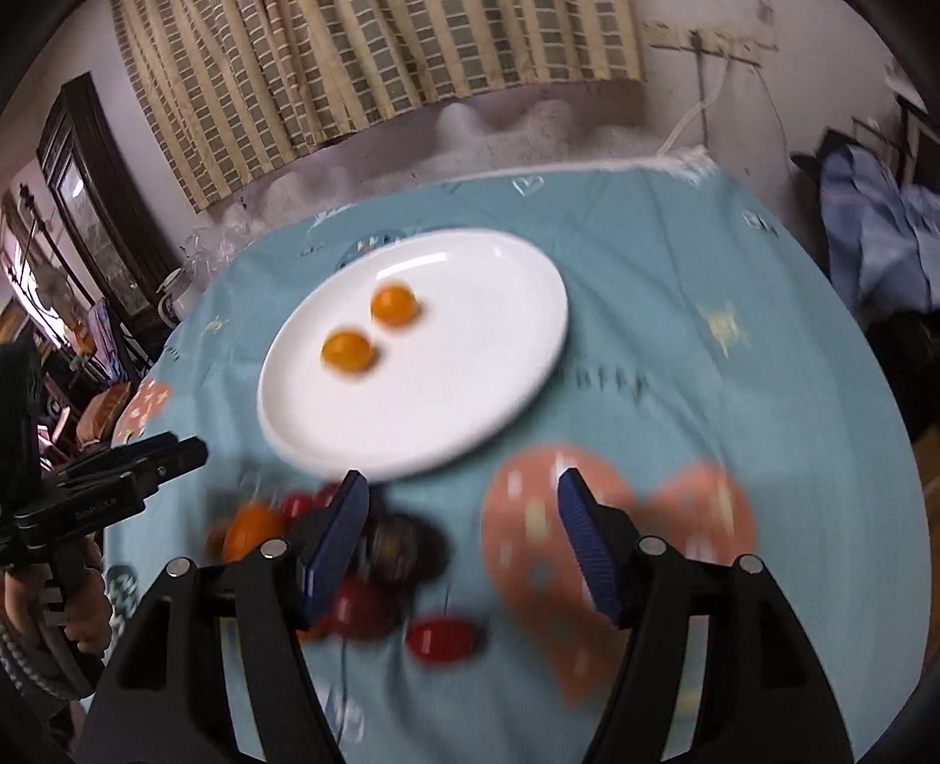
For a 2 centimeters opening, is the small orange fruit at (396,306) narrow enough? -> No
distance the red cherry tomato at (439,637) and the small orange fruit at (396,306)
(Unit: centimetres) Tell me briefly. -> roughly 24.0 centimeters
nearer the camera? the red cherry tomato at (439,637) or the white plate
Answer in a sentence. -> It looks like the red cherry tomato is nearer.
